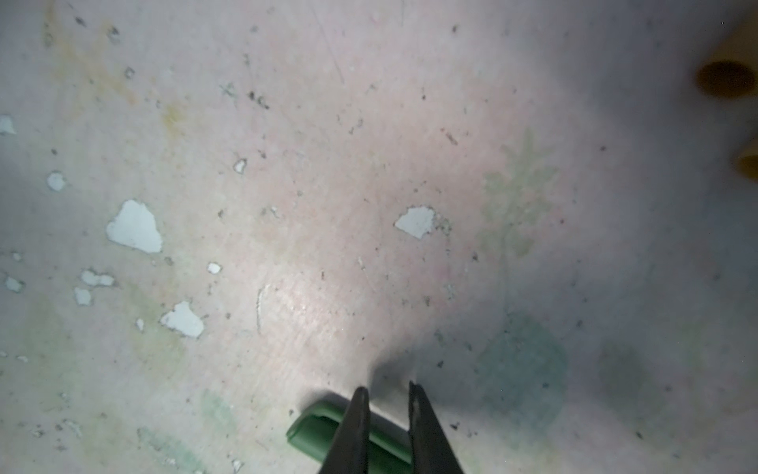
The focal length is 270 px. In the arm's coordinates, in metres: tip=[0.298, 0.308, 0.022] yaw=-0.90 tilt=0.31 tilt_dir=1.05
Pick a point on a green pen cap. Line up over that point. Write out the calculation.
Green pen cap: pixel (312, 427)
Spot straight below the gripper: (384, 389)
Error right in the image ≈ -0.027 m
Error up in the image ≈ -0.015 m
Image right, in the arm's axes = (cos(yaw), sin(yaw)) = (cos(-0.90), sin(-0.90)) = (0.622, -0.783)
Image up, in the arm's axes = (-sin(yaw), cos(yaw)) = (0.783, 0.622)
Move = error right × image right + error up × image up = -0.027 × (0.622, -0.783) + (-0.015) × (0.783, 0.622) = (-0.029, 0.012) m
New position = tip + move = (0.298, 0.308) + (-0.029, 0.012) = (0.269, 0.320) m
Length of the move = √((-0.029)² + 0.012²) = 0.031 m
Already lined up (within 0.02 m)? 0.031 ≥ 0.02, so no
